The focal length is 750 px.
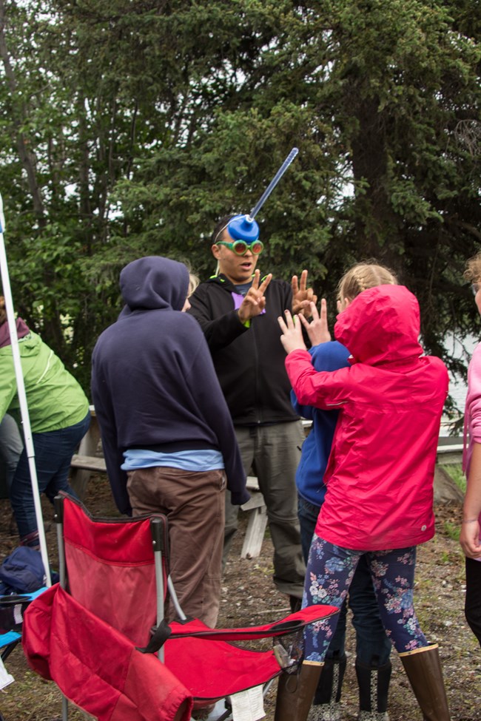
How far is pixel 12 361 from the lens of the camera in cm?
439

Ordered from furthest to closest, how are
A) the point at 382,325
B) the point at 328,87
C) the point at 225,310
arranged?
the point at 328,87 > the point at 225,310 > the point at 382,325

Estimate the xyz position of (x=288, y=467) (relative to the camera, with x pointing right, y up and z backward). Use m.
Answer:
(0.24, -0.54, -3.80)

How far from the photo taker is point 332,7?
569 cm

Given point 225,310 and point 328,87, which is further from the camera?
point 328,87

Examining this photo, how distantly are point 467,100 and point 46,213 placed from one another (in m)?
4.45

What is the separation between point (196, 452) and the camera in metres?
2.90

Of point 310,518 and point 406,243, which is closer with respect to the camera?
point 310,518

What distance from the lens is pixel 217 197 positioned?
605 cm

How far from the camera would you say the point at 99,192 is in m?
8.43

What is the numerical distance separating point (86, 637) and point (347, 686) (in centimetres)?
151

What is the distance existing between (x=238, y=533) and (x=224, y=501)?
9.73 feet

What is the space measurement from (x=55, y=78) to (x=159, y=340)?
6173 millimetres

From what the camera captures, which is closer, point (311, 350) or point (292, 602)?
point (311, 350)

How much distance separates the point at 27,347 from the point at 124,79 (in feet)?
10.5

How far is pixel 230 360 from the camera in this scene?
370 cm

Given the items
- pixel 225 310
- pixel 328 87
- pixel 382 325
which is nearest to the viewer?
pixel 382 325

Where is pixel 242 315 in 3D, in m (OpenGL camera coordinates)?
(0.01, 0.20, -3.38)

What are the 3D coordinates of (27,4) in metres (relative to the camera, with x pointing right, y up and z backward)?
(-2.32, 3.86, -8.18)

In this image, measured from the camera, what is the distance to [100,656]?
7.30 ft

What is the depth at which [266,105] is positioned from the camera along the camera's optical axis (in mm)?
6254

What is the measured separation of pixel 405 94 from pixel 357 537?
4.52 m

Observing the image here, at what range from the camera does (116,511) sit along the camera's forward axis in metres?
6.54
